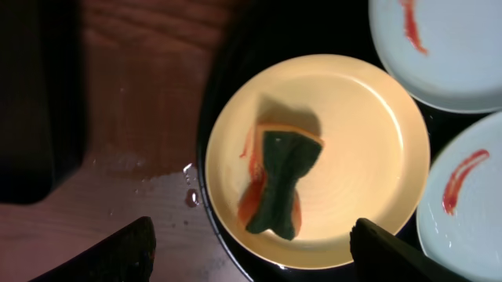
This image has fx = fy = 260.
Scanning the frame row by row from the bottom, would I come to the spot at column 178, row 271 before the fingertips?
Yes.
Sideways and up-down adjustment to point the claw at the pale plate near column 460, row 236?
19.9 cm to the right and 11.5 cm down, roughly.
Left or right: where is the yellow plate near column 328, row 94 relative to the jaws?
Right!
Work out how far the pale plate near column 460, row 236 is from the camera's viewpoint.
24.0 cm, roughly.
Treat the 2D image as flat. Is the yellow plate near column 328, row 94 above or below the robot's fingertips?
The yellow plate near column 328, row 94 appears above the robot's fingertips in the 2D image.
